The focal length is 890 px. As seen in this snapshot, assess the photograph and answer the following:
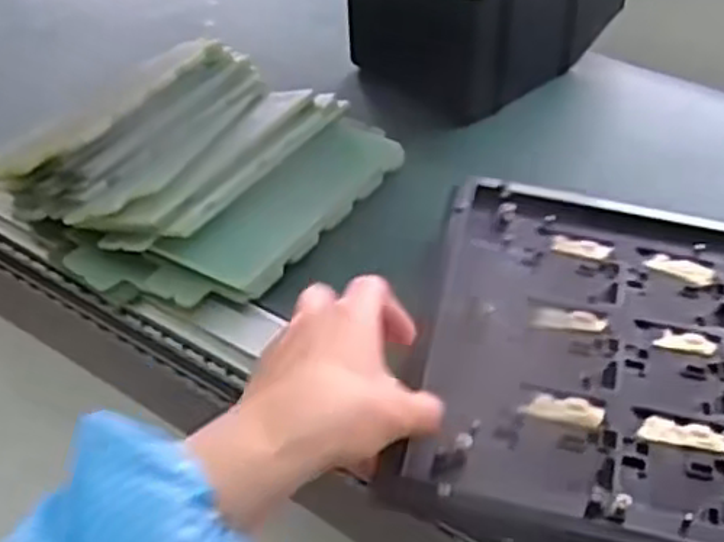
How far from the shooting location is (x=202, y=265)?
0.571 m

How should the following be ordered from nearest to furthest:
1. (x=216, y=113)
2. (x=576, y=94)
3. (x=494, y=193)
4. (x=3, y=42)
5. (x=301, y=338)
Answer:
1. (x=301, y=338)
2. (x=494, y=193)
3. (x=216, y=113)
4. (x=576, y=94)
5. (x=3, y=42)

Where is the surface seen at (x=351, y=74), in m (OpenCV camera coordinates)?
(-0.009, -0.180, 0.816)

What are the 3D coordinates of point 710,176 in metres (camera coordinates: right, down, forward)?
(0.267, -0.073, 0.678)

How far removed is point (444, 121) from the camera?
726 millimetres

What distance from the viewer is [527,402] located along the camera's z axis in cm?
47.8

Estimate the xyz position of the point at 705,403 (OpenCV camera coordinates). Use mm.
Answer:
(193, 74, 493)

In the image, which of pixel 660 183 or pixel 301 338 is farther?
pixel 660 183

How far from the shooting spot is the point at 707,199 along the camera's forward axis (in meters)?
0.662

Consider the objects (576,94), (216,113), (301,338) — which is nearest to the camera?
(301,338)

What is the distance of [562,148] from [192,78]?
0.970ft

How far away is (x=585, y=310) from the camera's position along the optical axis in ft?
1.758

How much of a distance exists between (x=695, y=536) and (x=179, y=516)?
258mm

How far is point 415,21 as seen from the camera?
28.09 inches

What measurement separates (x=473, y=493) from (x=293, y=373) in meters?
0.117

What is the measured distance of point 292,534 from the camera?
1.701 feet

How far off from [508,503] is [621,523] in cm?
5.6

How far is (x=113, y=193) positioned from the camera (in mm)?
606

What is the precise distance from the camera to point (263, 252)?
58.0cm

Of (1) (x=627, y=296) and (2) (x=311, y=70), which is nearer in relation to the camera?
(1) (x=627, y=296)

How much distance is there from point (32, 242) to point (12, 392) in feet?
0.425

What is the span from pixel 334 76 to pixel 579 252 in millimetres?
340

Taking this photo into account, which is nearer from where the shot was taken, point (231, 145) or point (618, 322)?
point (618, 322)
